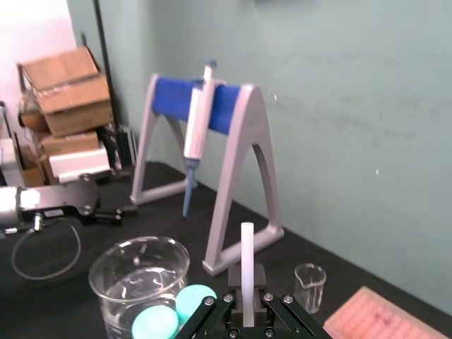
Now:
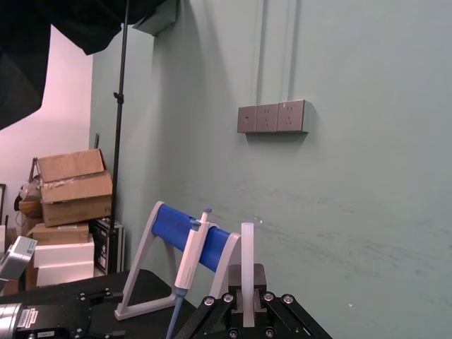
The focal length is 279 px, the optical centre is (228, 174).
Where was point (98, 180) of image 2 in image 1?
[94, 84]
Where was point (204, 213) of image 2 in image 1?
[207, 67]
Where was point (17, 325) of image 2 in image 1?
[19, 205]
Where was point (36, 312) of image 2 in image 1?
[38, 193]
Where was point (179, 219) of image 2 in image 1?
[181, 88]
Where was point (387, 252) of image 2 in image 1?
[428, 106]
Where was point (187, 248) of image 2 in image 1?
[192, 113]
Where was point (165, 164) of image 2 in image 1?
[161, 51]
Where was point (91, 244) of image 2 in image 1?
[103, 150]
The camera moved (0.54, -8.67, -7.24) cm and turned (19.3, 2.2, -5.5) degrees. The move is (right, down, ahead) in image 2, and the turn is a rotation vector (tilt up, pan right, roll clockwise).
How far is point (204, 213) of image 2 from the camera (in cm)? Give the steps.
Same point in image 1: (207, 67)
Lens distortion: small
Corrected for the turn = (207, 67) rotated by (-19.3, -2.2, 5.5) degrees = (203, 164)
Shift in y = 164 - 213 = -49 px
Pixels from centre = 164 - 174 = -10 px
Depth = (focal length × move down - pixels from centre × move ahead) / shift = (279 × (-8.67) - (-10) × (-7.24)) / (-49) = (-2418.93 - 72.4) / (-49) = -2491.33 / (-49) = 50.8 cm
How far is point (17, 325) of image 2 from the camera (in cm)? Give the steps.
Same point in image 1: (19, 205)
Lens distortion: small
Corrected for the turn = (19, 205) rotated by (-19.3, -2.2, 5.5) degrees = (-25, 286)
Shift in x = -25 - 17 = -42 px
Pixels from centre = -25 - 228 = -253 px
Depth = (focal length × move right - pixels from centre × move ahead) / shift = (279 × 0.54 - (-253) × (-7.24)) / (-42) = (150.66 - 1831.72) / (-42) = -1681.06 / (-42) = 40.0 cm
